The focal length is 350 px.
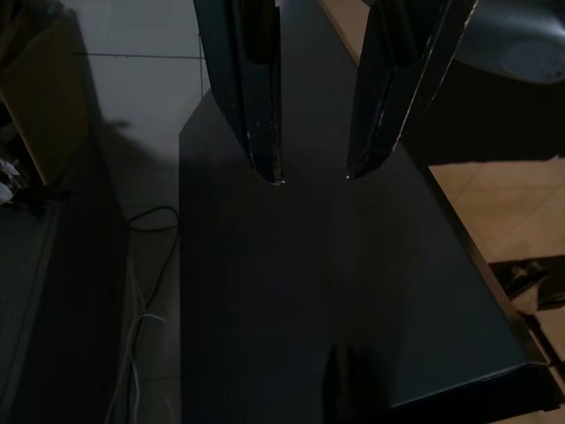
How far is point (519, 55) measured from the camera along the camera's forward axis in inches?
11.98

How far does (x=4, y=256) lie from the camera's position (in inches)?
23.85

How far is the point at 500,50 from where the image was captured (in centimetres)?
30.9

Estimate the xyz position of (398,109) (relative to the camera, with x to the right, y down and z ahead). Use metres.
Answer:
(0.026, -0.024, 0.077)

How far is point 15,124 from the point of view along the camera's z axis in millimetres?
569

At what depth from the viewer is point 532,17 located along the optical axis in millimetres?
283

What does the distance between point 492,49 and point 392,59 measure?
0.316m

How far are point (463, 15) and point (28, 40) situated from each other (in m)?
0.797

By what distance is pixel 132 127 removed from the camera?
3.031ft

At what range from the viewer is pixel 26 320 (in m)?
0.540

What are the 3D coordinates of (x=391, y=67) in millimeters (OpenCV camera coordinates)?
(22, -30, 70)

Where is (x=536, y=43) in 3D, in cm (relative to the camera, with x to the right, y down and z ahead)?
(21.4, -14.7, 29.3)

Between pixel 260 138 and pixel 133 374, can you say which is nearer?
pixel 260 138

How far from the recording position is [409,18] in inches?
2.54

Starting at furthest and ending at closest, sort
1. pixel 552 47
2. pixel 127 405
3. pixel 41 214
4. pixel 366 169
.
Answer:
pixel 127 405, pixel 41 214, pixel 552 47, pixel 366 169

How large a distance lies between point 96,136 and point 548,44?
0.947 meters

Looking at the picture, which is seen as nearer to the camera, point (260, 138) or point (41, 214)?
point (260, 138)

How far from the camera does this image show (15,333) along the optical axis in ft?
1.707

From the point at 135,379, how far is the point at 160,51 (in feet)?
2.656

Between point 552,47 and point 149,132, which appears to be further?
point 149,132

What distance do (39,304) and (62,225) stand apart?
172 mm

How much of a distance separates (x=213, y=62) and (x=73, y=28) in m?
0.866

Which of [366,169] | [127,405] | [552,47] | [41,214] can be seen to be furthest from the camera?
[127,405]
